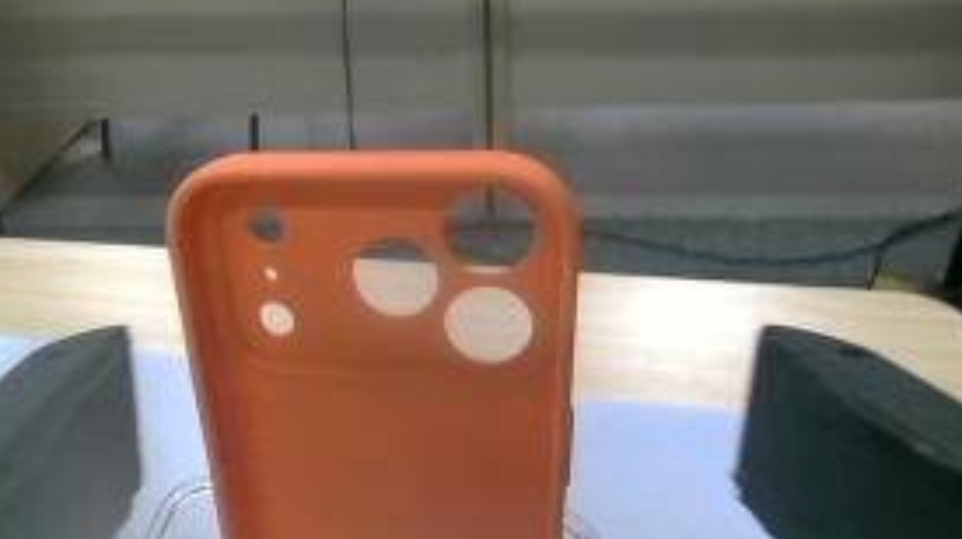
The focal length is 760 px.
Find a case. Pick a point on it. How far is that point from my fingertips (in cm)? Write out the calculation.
Where the fingertips would meet: at (432, 375), depth ≈ 11.2 cm
Case: at (393, 463), depth ≈ 16.3 cm
Ahead = object depth - fingertip depth = 16.3 - 11.2 = 5.1 cm
Right of the fingertips ≈ -0.4 cm
Down from the fingertips ≈ 2.3 cm
Total distance = √(ahead² + right² + down²) = √(5.1² + (-0.4)² + 2.3²) = 5.6 cm
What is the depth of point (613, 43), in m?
1.27
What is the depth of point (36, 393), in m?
0.08
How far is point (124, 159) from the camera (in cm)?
198.7
